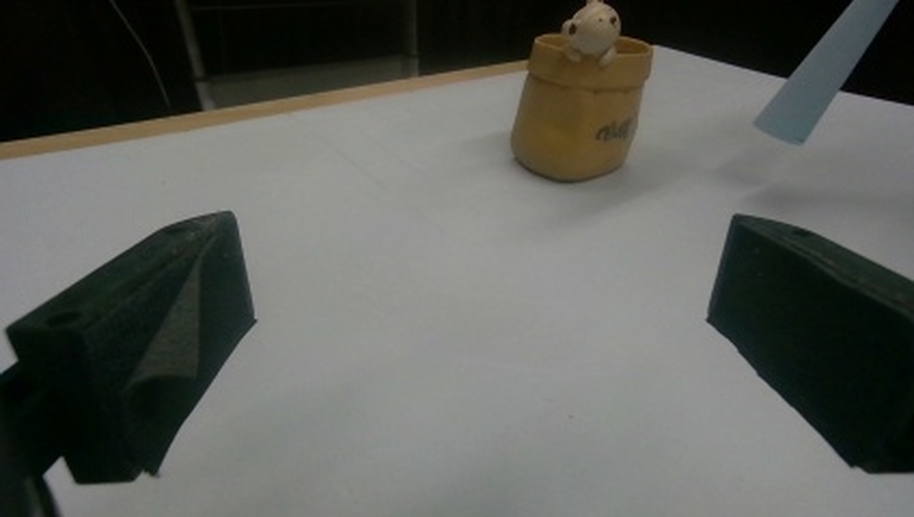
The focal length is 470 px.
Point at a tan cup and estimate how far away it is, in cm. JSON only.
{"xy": [580, 108], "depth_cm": 27.5}
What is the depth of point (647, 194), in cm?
29.5
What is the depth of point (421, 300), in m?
0.206
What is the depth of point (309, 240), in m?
0.239
